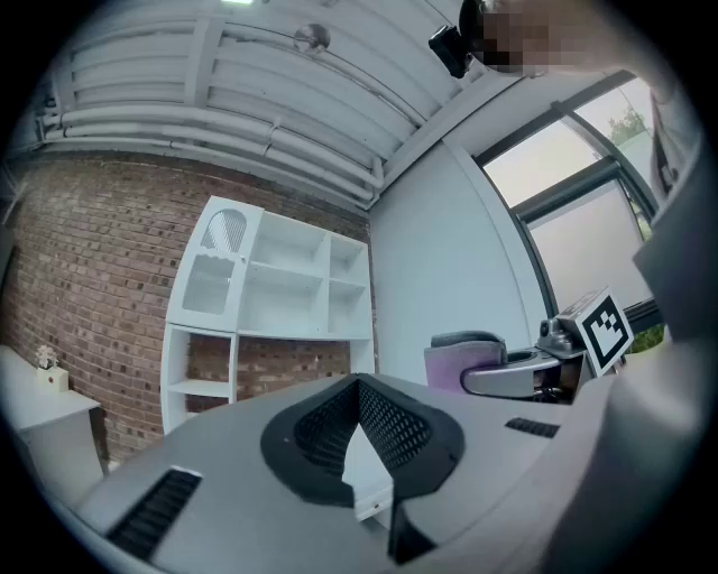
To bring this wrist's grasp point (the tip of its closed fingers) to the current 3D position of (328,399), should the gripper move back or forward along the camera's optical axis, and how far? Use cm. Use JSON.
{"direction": "back", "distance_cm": 3.6}

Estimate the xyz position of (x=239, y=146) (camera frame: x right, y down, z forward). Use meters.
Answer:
(-0.869, -1.028, 0.865)

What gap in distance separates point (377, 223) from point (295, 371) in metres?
1.49

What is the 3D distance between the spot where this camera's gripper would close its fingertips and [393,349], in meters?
1.23

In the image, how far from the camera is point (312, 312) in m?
1.00

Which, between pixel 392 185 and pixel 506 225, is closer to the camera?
pixel 506 225

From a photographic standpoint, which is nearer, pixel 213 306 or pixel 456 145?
pixel 213 306

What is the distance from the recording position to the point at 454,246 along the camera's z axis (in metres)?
0.96

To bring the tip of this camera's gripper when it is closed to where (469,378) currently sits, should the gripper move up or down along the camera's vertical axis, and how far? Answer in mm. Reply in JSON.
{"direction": "down", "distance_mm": 47}

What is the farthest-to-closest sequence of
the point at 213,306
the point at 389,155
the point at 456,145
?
the point at 389,155 > the point at 456,145 > the point at 213,306

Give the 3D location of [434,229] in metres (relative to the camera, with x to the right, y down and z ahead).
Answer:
(0.533, -0.407, 1.100)

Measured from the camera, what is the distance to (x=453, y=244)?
0.97 m

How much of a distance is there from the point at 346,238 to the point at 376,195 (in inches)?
28.01

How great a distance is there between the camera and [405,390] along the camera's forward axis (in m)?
0.08

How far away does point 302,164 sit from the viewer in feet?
3.67

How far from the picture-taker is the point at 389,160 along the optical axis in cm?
141.8

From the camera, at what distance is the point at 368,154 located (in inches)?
54.98

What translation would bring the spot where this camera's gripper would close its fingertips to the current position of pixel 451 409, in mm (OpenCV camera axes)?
(33, 1, -51)

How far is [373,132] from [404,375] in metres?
2.02

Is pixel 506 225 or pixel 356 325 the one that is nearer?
pixel 506 225

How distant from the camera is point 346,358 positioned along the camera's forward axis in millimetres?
1181

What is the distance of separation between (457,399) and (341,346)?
1.20m

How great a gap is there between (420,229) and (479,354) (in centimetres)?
121.4

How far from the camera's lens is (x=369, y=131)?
1.19m

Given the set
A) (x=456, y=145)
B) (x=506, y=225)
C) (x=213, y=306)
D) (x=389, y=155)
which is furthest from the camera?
(x=389, y=155)

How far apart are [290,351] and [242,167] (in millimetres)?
1514

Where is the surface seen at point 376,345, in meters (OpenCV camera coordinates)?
(0.146, 0.493, 1.364)
